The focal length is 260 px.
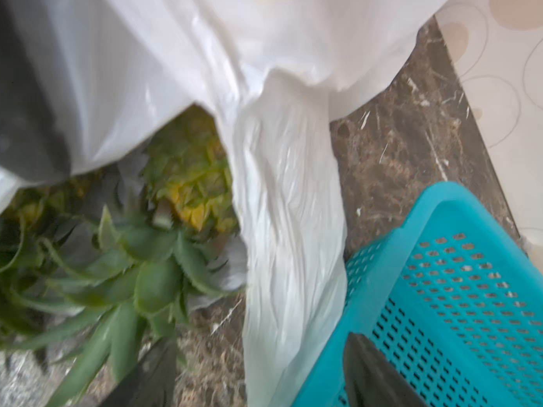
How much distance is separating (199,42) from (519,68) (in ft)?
1.568

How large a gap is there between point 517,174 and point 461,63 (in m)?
0.177

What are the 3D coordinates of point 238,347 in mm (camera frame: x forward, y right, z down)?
(218, -28, 111)

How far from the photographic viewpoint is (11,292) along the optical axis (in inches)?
5.09

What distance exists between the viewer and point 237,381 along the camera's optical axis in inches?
8.38

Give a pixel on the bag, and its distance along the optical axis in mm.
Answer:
(285, 211), 131 mm

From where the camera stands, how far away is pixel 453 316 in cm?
26.3

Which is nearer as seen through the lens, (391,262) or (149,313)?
(149,313)

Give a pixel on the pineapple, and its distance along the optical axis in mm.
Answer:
(191, 178), 143 mm

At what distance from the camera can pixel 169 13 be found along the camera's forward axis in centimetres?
6.2

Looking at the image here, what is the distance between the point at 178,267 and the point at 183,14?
0.380 feet

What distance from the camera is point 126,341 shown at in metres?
0.127

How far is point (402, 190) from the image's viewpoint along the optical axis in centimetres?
31.1

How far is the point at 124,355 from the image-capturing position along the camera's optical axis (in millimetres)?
125

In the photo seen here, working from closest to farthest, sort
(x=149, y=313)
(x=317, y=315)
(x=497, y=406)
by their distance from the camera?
(x=149, y=313) → (x=317, y=315) → (x=497, y=406)

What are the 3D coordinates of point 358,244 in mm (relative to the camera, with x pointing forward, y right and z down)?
(276, 90, 40)

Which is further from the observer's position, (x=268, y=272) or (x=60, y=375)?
(x=60, y=375)

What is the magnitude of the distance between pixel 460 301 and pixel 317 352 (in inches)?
7.21

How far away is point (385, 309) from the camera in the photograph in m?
0.270
